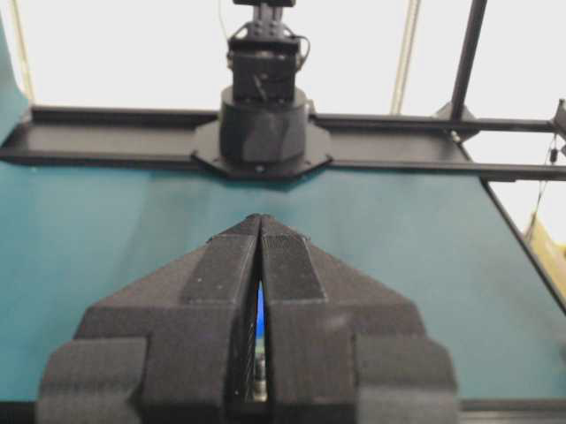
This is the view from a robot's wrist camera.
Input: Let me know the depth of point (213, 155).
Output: 29.4 inches
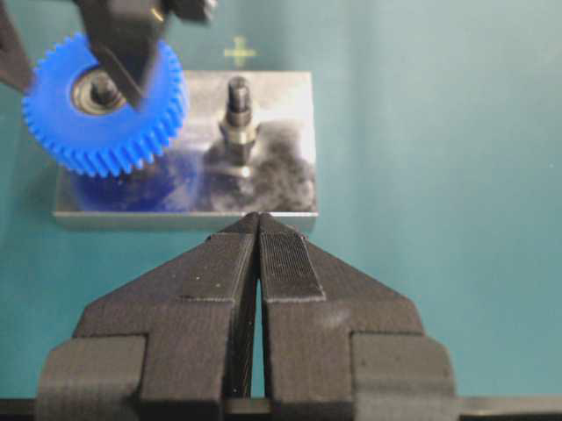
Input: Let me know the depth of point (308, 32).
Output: 14.3 inches
